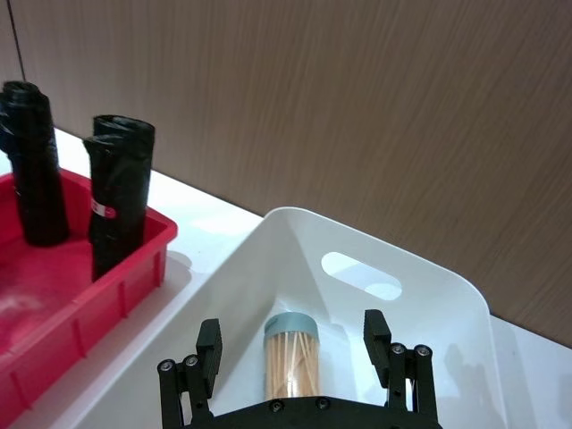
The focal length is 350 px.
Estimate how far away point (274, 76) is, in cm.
40.7
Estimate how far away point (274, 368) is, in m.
0.28
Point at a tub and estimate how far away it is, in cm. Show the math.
Location: (288, 362)
Opposite edges: (265, 356), (318, 355)
Span in pixels = sqrt((318 - 265)**2 + (356 - 355)**2) = 53 px
Actual span ~ 4.5 cm
Distance from the camera = focal length * actual span / span in pixels = 350 * 4.5 / 53 = 29.7 cm
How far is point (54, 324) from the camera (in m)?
0.23
